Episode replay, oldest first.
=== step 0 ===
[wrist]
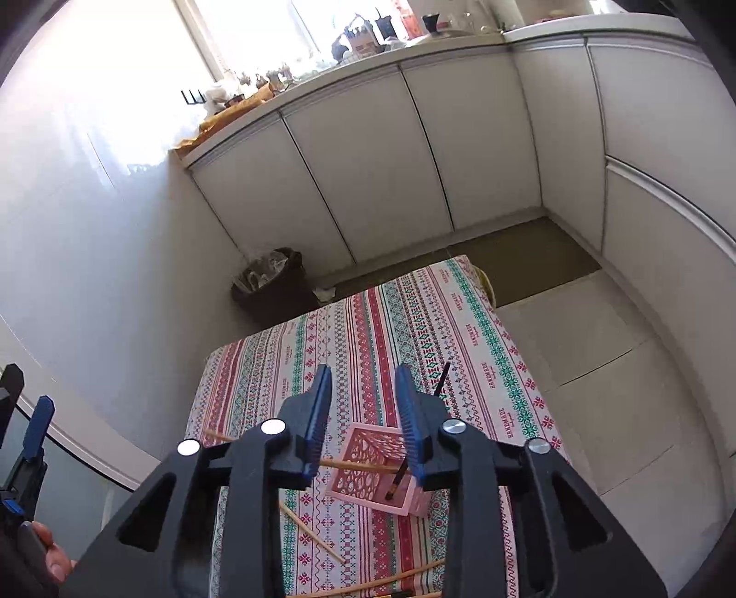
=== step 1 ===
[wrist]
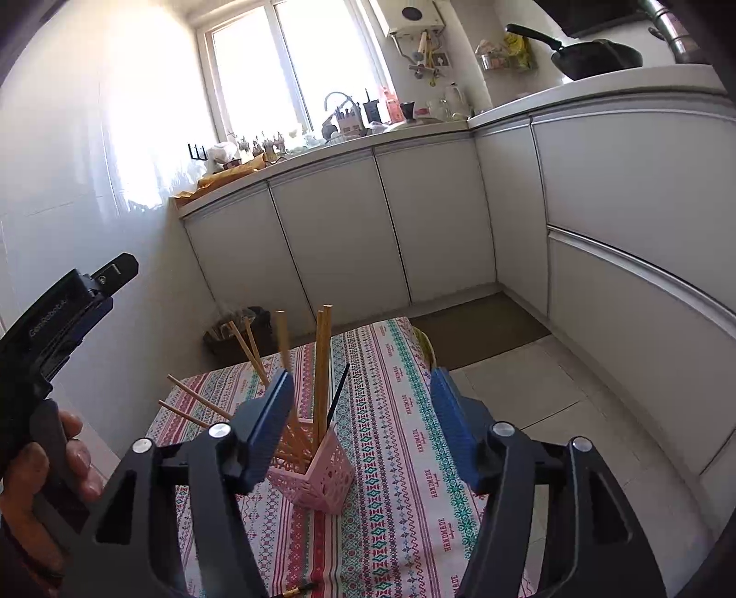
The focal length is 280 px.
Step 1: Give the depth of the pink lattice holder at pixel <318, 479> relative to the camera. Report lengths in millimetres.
234
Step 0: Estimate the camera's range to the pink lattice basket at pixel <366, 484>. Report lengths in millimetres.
228
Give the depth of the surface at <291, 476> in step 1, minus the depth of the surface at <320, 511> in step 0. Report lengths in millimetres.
-56
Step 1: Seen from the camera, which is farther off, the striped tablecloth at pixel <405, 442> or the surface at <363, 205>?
surface at <363, 205>
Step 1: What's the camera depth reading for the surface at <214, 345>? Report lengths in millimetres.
881
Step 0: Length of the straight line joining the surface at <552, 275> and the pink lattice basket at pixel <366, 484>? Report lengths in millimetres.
850
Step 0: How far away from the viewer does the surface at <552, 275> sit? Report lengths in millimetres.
765
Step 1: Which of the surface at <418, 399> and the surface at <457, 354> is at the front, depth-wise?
surface at <418, 399>
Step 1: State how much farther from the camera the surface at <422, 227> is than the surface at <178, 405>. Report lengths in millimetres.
513
